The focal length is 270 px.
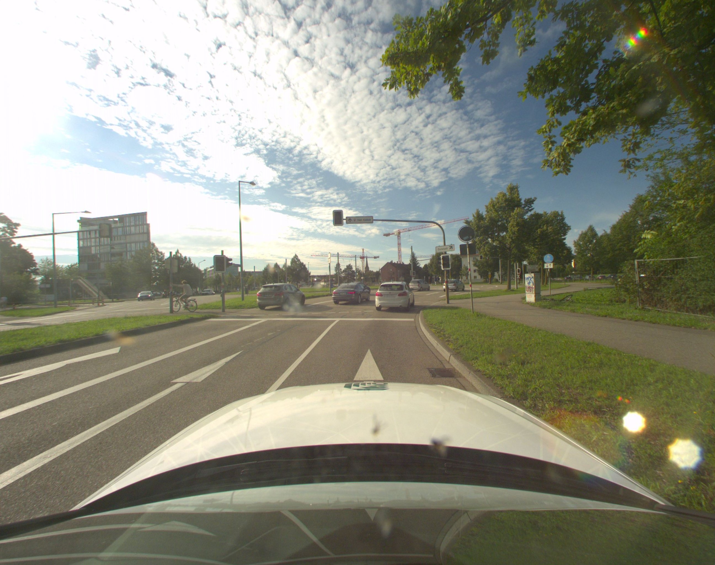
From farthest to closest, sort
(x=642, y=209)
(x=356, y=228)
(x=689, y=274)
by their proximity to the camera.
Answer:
(x=356, y=228) > (x=689, y=274) > (x=642, y=209)

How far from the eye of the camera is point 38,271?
78528 mm

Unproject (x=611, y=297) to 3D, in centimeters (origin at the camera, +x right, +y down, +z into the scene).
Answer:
(1120, 74, 1203)

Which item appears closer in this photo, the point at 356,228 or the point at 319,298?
the point at 356,228

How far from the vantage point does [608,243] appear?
2714cm

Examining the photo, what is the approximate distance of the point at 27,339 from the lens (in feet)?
23.8

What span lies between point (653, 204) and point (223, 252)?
1711 cm

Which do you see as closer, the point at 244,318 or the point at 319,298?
the point at 244,318

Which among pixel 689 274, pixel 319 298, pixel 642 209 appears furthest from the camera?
pixel 319 298

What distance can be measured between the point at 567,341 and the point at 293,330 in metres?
7.21

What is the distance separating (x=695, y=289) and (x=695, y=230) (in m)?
1.77

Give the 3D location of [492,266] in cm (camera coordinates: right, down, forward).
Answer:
(3274, -373, 6749)

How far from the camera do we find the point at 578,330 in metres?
6.60

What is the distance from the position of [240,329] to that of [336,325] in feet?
10.8

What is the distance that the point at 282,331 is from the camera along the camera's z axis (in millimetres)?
8598

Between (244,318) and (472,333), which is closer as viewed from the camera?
(472,333)

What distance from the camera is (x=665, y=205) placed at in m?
8.99

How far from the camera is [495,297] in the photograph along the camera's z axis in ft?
65.0

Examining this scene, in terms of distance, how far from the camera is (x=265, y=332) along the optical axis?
844 cm

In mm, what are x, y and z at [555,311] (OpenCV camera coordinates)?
(7605, 1175, 10518)

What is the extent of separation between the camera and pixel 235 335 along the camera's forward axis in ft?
26.2

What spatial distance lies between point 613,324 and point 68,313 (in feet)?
111

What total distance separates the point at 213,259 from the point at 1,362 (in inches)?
391
